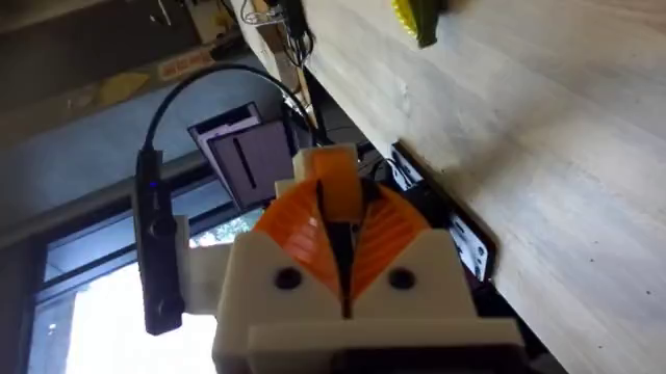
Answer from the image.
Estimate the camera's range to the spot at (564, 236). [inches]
11.3 in.
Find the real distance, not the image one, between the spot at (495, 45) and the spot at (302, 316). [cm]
24.8 cm.
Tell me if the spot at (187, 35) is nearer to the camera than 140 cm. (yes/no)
No.
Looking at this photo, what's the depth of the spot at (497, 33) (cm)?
27.2 cm.
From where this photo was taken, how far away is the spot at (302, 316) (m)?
0.120 m.
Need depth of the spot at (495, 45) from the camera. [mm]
278 mm.
